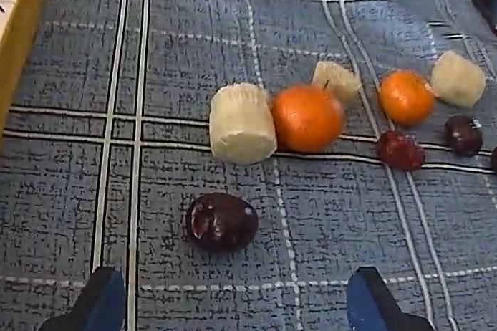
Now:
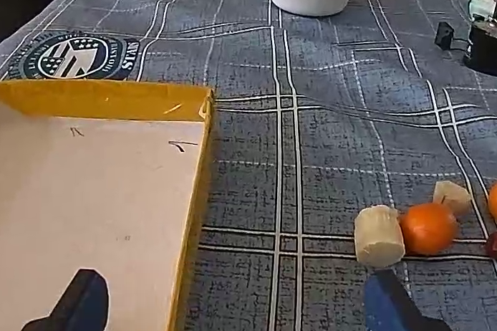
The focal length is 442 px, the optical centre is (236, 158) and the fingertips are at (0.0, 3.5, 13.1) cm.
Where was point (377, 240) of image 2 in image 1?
[240, 129]
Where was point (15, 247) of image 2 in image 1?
out of view
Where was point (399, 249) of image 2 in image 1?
[269, 143]
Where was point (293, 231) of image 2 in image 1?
[131, 113]
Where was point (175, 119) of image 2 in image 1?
out of view
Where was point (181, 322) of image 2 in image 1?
out of view
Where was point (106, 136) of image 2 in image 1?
out of view
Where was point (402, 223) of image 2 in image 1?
[274, 109]
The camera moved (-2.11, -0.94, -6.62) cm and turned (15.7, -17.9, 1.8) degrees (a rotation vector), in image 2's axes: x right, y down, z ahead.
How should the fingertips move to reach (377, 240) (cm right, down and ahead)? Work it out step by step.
Match in image 1: (240, 129)
Lens distortion: too large to triangulate
Depth: about 25.0 cm
Right of the camera: about 8.4 cm
Down from the camera: about 4.8 cm
Offset = (right, down, depth) - fingertips = (8.4, 4.8, 25.0) - (0.0, 3.5, 13.1) = (8.4, 1.3, 11.9) cm
Between the fingers? no
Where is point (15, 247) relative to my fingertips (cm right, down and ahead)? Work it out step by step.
Match in image 1: out of view, so can't triangulate
Depth: about 26.2 cm
Right of the camera: about -14.6 cm
Down from the camera: about 5.9 cm
Offset = (right, down, depth) - fingertips = (-14.6, 5.9, 26.2) - (0.0, 3.5, 13.1) = (-14.6, 2.4, 13.1) cm
Between the fingers? no
